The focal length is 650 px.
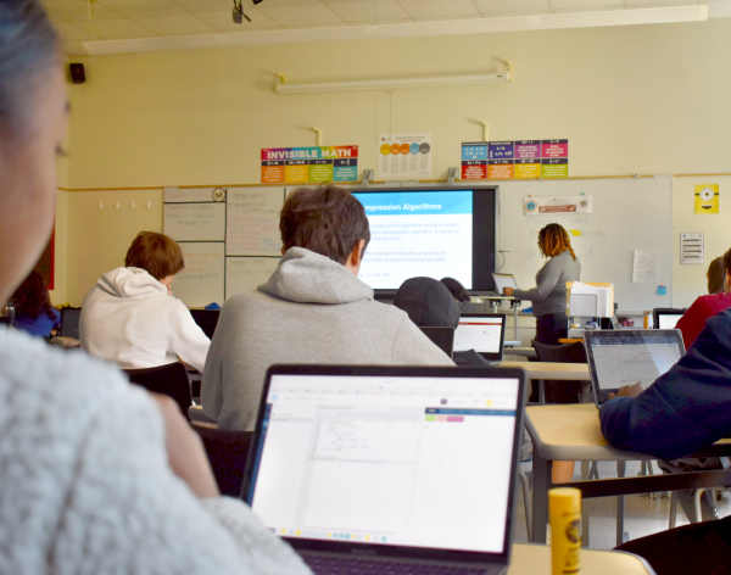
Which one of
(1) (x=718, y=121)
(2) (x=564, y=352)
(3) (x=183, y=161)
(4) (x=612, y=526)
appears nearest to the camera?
(4) (x=612, y=526)

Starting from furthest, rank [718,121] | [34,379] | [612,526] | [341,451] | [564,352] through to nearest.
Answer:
[718,121] → [564,352] → [612,526] → [341,451] → [34,379]

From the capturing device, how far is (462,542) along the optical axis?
72 centimetres

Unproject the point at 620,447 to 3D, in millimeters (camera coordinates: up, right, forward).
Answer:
(-385, 613, 1570)

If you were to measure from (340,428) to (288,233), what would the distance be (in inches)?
39.5

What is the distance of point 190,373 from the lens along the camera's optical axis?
10.3 ft

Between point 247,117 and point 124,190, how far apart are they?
1.50 metres

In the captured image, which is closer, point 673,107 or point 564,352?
point 564,352

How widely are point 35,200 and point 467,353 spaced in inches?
108

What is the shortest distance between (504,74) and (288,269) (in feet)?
16.3

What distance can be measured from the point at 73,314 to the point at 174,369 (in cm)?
291

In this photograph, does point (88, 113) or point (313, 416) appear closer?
point (313, 416)

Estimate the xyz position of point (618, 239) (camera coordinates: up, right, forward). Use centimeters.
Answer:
(41, 218, 562)

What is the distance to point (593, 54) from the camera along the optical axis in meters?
5.70

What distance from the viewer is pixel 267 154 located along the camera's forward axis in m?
6.27

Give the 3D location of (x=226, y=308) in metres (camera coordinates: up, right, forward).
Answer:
(-0.05, -0.31, 1.47)

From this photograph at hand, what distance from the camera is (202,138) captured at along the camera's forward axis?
253 inches

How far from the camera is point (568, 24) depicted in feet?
17.1

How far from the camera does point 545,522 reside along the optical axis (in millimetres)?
1639

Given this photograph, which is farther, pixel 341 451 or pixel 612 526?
pixel 612 526

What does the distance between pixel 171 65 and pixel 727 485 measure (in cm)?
629

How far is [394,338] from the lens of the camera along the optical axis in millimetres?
1342

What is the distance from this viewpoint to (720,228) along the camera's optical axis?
18.0ft
